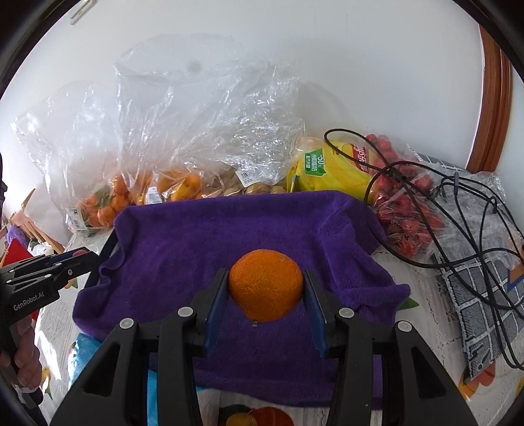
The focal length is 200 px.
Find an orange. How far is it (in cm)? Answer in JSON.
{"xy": [266, 284], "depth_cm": 9.5}
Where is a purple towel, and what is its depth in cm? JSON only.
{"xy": [173, 246], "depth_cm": 25.3}
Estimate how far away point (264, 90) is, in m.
0.209
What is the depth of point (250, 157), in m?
0.257
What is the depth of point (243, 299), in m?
0.096
